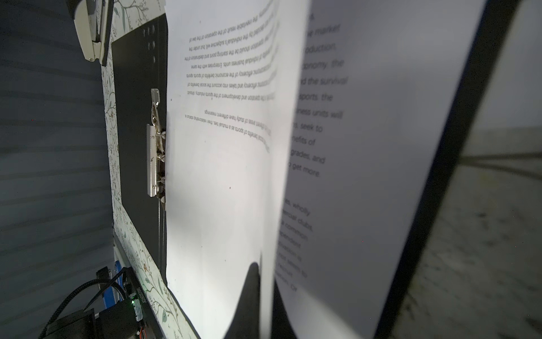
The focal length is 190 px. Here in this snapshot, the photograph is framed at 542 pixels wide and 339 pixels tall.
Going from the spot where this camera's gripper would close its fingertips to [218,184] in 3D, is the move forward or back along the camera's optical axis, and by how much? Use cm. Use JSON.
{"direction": "forward", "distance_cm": 4.9}

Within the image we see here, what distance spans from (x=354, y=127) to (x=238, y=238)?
10.0 centimetres

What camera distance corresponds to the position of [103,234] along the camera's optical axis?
1.883ft

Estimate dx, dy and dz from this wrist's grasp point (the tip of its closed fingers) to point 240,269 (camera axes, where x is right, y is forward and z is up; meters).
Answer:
(-0.014, 0.041, -0.019)

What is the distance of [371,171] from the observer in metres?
0.075

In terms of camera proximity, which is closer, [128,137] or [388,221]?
[388,221]

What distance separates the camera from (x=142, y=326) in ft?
1.173

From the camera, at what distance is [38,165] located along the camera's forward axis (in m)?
0.453

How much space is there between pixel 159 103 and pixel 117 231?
46.9 cm

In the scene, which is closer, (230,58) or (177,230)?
(230,58)

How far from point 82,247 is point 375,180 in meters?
0.761

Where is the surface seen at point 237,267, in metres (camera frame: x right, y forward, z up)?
(-0.018, 0.137, -0.069)

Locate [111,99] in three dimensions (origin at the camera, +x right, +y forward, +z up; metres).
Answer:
(-0.324, 0.410, 0.132)

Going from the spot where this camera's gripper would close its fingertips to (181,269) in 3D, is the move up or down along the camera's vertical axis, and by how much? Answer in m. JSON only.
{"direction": "down", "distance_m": 0.059}

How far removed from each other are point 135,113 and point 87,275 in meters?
0.576

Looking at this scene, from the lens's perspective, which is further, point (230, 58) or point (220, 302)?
point (220, 302)

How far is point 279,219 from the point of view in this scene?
0.108 metres

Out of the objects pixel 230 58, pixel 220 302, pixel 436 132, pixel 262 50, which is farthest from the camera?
pixel 220 302

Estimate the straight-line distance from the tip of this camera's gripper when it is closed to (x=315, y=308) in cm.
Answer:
3.5

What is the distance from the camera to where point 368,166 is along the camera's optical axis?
75 millimetres

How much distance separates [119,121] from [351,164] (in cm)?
43.4

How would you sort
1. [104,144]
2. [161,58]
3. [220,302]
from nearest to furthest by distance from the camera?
[220,302]
[161,58]
[104,144]

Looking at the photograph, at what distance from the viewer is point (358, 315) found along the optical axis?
84mm

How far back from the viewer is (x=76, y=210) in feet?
1.703

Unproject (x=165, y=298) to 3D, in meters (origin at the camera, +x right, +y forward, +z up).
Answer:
(-0.141, 0.279, -0.184)

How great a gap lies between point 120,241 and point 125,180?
0.677ft

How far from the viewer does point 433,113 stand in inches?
2.42
